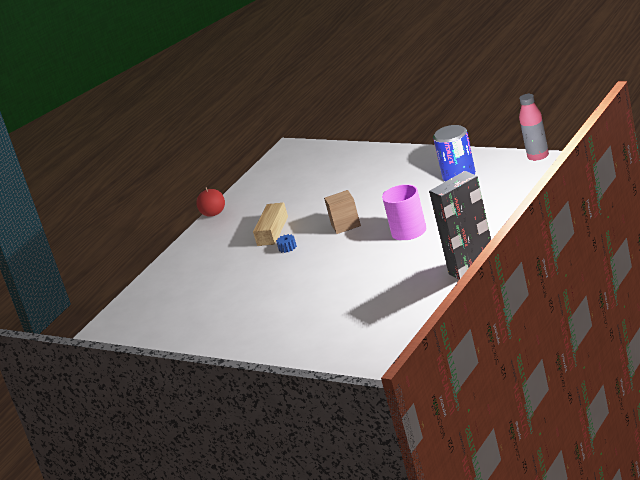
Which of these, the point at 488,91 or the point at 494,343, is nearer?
the point at 494,343

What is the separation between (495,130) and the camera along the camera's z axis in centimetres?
575.5

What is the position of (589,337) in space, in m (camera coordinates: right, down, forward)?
(0.550, 0.199, 3.481)

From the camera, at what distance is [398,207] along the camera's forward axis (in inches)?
137.80

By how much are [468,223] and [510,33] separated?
3.22 meters

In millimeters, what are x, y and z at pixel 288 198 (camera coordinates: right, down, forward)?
(-71, -93, 3829)

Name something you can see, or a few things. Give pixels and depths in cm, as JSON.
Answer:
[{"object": "bottle", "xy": [532, 129], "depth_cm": 366.5}, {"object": "can", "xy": [453, 151], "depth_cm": 365.4}]

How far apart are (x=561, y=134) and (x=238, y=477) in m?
2.75

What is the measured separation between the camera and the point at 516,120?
18.969 ft

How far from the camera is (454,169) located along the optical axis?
3676 millimetres

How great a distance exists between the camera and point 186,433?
10.396 ft

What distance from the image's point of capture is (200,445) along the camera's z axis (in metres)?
3.17

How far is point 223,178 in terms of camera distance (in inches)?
233.64

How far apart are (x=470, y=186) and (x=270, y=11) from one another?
4.04 m

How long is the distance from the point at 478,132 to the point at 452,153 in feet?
7.02

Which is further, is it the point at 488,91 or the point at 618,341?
the point at 488,91

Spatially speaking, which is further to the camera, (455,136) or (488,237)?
(455,136)

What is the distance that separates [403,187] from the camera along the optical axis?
11.669ft
